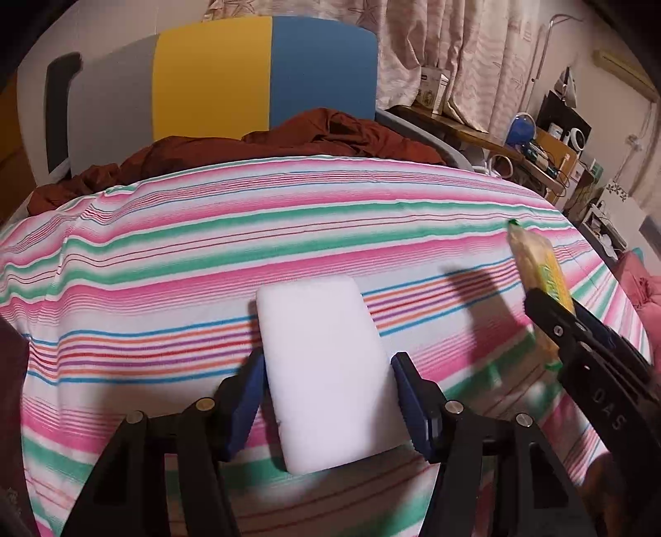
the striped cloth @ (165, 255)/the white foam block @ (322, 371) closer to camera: The white foam block.
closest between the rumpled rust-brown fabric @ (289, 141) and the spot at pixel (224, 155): The spot at pixel (224, 155).
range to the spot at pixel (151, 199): 210 millimetres.
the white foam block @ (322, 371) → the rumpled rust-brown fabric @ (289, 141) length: 405 millimetres.
